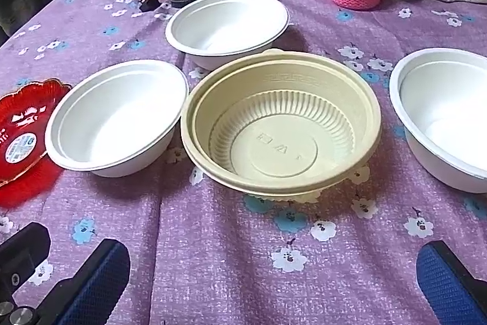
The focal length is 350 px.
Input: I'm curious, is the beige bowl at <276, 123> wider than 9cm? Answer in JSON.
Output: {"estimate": true}
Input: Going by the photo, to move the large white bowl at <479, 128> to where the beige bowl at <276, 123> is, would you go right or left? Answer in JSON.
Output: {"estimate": "left"}
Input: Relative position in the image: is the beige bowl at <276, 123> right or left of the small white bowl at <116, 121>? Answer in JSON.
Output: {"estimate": "right"}
